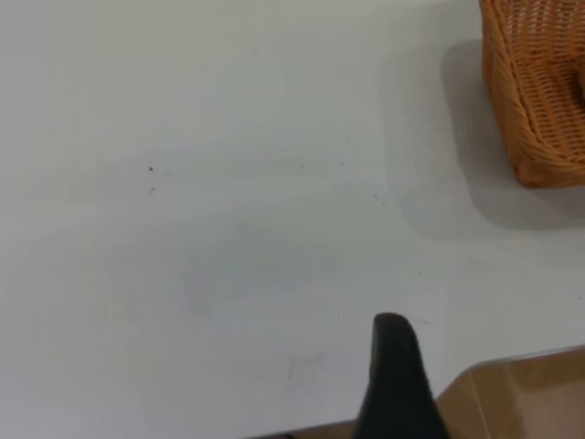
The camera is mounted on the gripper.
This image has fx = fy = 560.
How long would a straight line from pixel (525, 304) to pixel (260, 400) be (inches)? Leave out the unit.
8.3

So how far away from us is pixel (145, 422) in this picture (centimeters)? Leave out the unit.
37.9

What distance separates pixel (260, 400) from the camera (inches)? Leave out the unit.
15.3

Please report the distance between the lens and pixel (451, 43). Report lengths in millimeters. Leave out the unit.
553

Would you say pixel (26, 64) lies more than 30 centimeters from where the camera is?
Yes

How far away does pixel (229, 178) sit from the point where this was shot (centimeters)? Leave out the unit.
47.4

